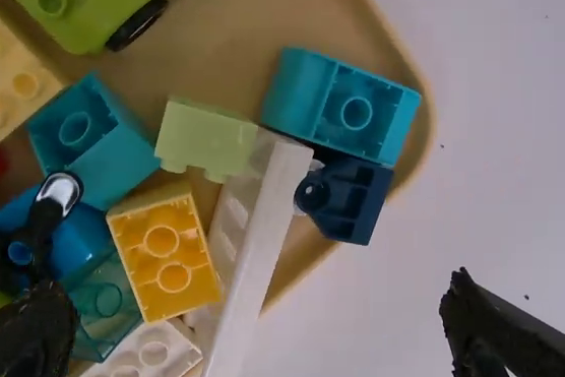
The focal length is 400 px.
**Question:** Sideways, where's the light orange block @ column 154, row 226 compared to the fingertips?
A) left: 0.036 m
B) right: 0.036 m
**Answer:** A

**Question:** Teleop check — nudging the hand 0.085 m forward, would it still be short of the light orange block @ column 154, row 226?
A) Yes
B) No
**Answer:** B

